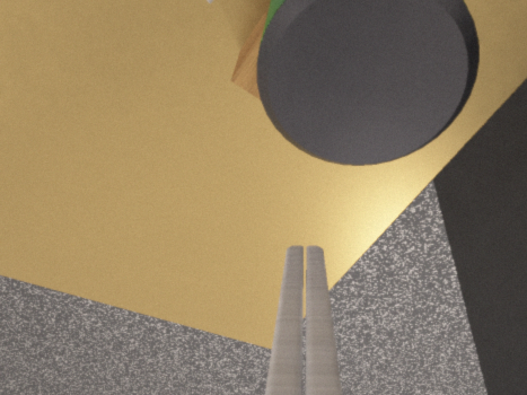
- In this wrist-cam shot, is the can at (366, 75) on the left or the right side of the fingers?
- Right for the can at (366, 75).
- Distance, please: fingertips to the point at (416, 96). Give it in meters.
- Approximately 0.058 meters.
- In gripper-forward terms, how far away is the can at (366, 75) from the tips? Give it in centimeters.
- 3.1 centimeters forward.
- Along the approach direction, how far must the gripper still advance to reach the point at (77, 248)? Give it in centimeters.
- Still 15.5 centimeters.
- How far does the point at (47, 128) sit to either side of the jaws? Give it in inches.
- 6.9 inches left or so.
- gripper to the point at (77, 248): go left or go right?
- Left, no doubt.
